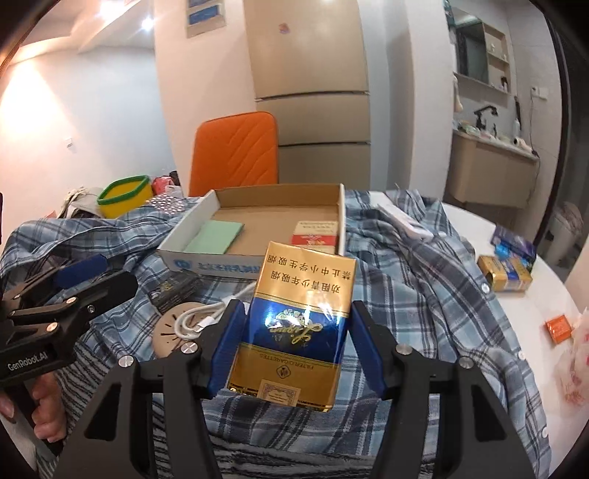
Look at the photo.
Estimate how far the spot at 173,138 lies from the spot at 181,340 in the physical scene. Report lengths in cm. 185.2
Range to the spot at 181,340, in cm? 18.3
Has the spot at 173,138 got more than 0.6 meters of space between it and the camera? yes
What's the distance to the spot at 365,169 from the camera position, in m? 1.025
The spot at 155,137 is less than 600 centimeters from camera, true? yes
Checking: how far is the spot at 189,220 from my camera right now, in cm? 33.8
